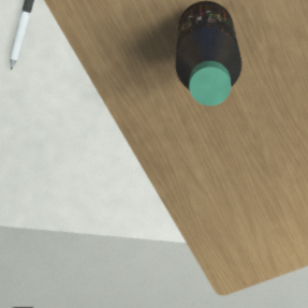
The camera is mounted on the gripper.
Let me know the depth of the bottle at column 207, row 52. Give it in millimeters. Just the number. 412
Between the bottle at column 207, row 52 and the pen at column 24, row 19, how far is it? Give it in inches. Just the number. 7.9
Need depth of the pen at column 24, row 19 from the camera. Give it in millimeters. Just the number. 527
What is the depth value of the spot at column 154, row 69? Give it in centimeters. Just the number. 55.0
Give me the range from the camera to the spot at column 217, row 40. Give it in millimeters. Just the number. 421
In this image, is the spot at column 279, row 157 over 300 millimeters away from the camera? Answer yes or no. Yes.
